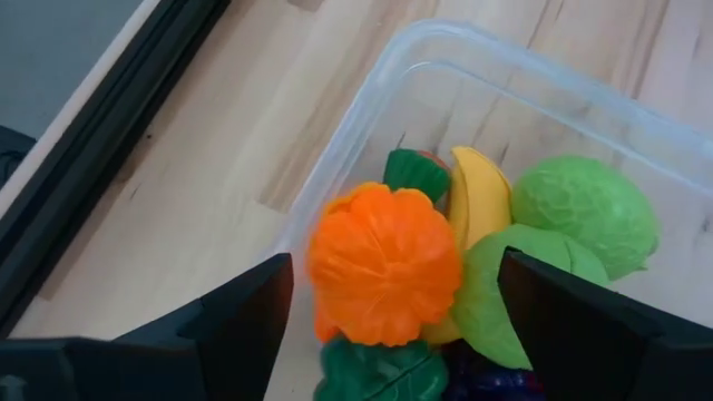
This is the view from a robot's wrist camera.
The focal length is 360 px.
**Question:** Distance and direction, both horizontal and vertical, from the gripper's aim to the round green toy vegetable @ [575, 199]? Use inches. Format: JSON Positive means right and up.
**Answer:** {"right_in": 2.7, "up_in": 0.5}

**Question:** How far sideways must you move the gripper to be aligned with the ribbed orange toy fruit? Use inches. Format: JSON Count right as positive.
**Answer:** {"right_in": -0.1}

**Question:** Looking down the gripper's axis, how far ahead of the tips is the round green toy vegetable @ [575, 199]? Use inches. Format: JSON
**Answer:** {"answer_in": 1.1}

